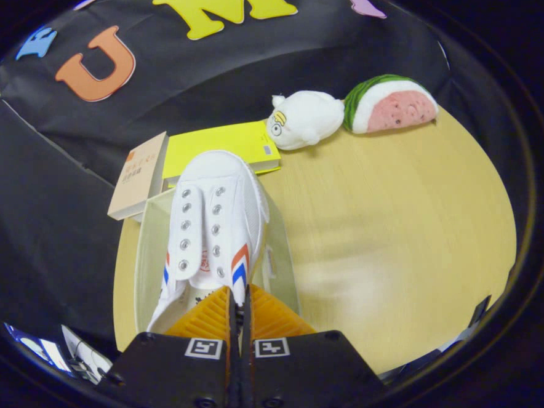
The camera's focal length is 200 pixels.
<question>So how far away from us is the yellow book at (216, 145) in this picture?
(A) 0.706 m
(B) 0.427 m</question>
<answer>B</answer>
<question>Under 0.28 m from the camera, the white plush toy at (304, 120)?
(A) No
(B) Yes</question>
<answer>A</answer>
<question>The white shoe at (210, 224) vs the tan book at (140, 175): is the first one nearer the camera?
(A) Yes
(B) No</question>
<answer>A</answer>
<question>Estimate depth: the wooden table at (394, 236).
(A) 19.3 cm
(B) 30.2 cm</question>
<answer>B</answer>
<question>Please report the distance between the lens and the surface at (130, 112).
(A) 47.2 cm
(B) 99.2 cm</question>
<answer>A</answer>
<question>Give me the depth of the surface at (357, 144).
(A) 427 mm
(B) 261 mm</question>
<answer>A</answer>
